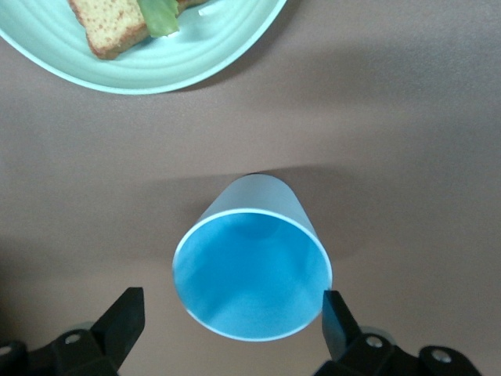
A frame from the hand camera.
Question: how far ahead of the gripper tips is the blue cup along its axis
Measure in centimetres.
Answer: 4.6 cm

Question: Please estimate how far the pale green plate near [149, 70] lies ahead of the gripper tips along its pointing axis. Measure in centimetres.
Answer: 2.7 cm

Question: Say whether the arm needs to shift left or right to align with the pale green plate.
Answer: left

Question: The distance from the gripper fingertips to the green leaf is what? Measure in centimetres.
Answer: 15.4 cm

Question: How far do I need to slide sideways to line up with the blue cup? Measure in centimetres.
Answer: right by 1.0 cm

